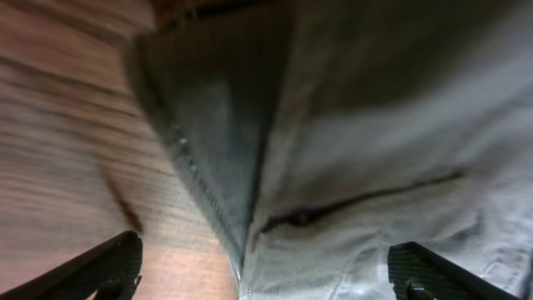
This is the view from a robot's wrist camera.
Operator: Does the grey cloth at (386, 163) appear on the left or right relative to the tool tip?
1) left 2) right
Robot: 2)
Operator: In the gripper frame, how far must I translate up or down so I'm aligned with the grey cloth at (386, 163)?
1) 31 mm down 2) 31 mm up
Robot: 2)
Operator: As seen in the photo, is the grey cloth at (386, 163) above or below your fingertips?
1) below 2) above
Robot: 2)
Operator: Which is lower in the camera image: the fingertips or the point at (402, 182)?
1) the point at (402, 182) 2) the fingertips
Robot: 2)
